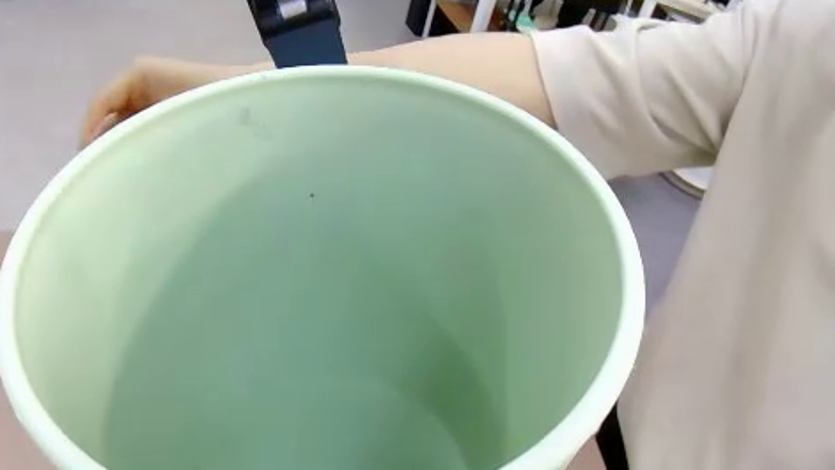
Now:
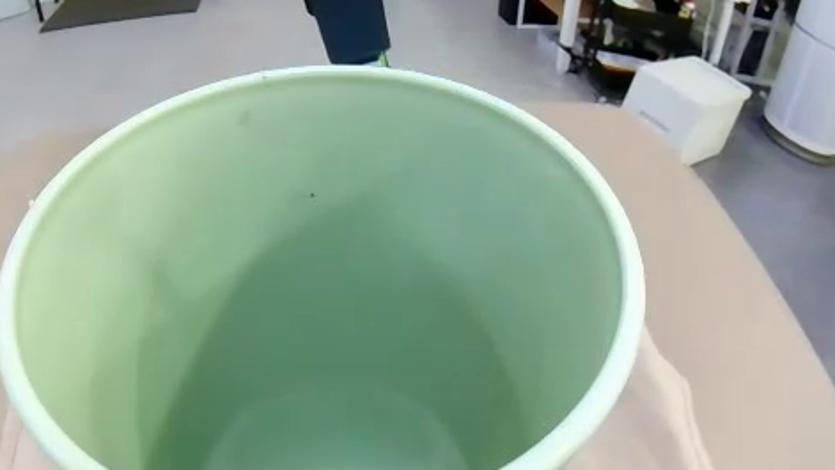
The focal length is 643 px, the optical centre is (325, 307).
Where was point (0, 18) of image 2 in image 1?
out of view
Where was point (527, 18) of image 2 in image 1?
[433, 31]
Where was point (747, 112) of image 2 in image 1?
hidden
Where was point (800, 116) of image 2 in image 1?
hidden
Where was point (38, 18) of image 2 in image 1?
out of view
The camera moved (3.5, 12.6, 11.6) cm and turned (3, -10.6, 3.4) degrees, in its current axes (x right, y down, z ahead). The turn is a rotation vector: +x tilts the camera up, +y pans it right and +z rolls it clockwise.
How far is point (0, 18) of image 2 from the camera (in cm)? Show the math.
In image 1: out of view, so can't triangulate
Depth by eye ~ 321.1 cm
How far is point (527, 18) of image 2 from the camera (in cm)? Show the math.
In image 1: (433, 31)
Lens distortion: too large to triangulate
Depth by eye ~ 282.1 cm
